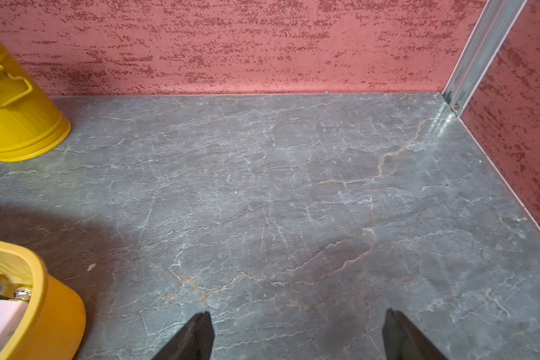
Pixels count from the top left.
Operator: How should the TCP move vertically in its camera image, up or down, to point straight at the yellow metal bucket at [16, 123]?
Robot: Up.
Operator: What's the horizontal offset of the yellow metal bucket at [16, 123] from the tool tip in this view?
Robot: Left by 339 mm.
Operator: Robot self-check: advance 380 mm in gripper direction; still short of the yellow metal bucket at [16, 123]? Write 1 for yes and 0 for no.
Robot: 0
